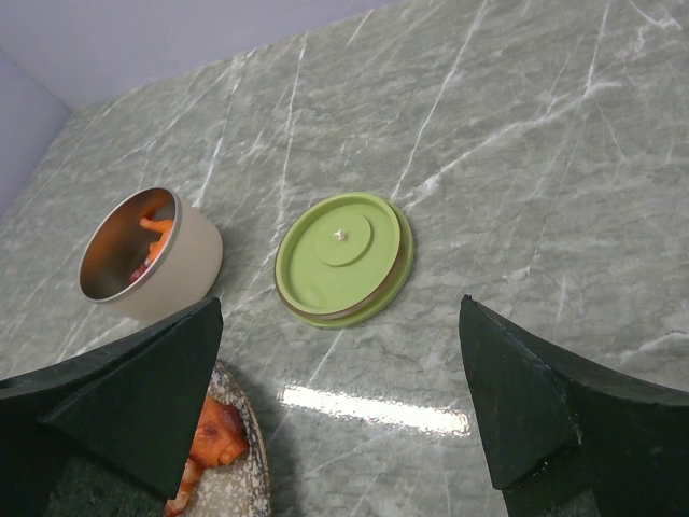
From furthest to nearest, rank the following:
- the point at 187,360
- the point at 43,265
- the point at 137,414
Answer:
the point at 43,265 > the point at 187,360 > the point at 137,414

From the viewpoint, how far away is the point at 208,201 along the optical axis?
0.45 meters

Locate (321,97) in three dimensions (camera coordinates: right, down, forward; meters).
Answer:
(-0.034, -0.170, 0.453)

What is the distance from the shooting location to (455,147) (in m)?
0.34

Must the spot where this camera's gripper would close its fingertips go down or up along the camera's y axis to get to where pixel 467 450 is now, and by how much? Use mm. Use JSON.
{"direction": "down", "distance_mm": 88}

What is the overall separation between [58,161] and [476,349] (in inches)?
31.73

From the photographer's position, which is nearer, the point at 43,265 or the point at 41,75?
the point at 43,265

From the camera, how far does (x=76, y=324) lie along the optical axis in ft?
1.47

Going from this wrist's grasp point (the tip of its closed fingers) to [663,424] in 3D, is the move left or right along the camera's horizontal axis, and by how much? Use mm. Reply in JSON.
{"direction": "right", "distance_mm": 42}

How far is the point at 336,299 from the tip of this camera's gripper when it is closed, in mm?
157

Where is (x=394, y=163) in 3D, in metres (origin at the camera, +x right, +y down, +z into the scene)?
(0.035, -0.079, 0.360)

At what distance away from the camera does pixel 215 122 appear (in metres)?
0.53

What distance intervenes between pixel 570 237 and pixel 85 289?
0.38 meters

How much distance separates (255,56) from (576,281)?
1.649 feet

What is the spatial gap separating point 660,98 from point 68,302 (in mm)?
589

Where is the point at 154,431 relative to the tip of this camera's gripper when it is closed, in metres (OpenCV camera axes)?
(-0.042, 0.023, -0.049)

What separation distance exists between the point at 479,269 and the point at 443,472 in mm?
124

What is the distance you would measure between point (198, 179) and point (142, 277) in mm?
189

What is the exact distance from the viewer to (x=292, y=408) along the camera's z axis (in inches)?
11.39

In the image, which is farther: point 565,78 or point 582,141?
point 565,78

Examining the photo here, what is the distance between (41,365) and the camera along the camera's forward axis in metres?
0.44

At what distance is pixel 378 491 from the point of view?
9.45 inches

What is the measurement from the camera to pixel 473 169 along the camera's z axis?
0.32 m

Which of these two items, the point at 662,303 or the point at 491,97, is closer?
the point at 662,303

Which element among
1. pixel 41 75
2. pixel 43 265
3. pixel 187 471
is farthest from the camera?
pixel 41 75

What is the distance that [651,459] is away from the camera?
5.4cm

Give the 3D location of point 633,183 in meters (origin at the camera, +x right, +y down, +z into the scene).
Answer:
(0.175, -0.045, 0.261)
